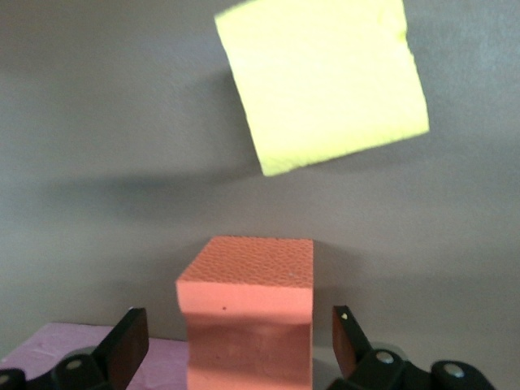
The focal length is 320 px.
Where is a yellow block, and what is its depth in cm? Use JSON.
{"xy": [327, 80], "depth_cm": 10.5}
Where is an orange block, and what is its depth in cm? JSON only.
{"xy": [244, 292], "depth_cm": 13.0}
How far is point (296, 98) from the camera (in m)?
0.107
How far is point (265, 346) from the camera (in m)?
0.133
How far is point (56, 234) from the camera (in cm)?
21.2
